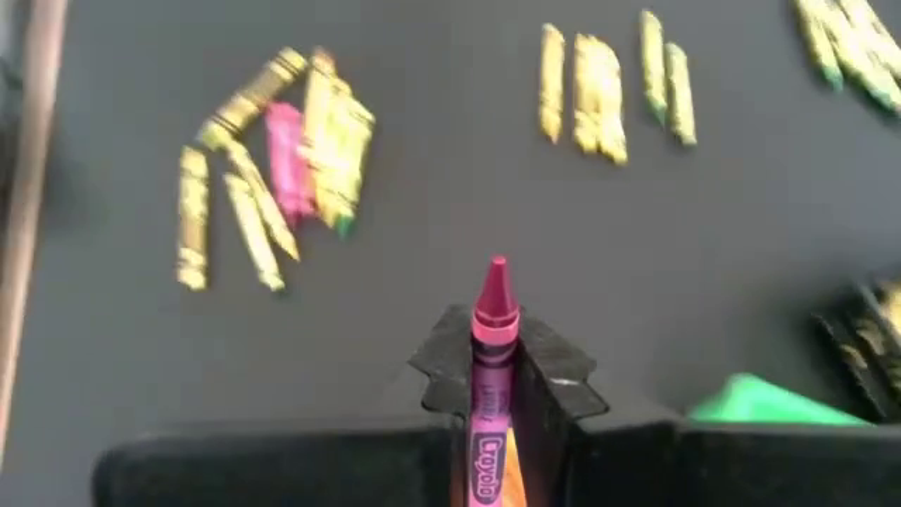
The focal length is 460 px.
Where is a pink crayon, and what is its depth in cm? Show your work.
Position in the image: (292, 178)
Edge pixels: (271, 165), (306, 160)
Apparent size = sqrt((306 - 271)^2 + (165 - 160)^2) = 35 px
Physical size ≈ 2.4 cm
Distance = focal length * physical size / apparent size = 460 * 2.4 / 35 = 31.5 cm
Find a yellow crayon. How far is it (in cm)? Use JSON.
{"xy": [240, 189], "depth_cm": 29.7}
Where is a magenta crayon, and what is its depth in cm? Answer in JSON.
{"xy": [496, 314], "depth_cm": 9.0}
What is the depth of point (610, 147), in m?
0.31
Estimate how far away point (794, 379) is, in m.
0.27
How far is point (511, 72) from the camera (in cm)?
33.5
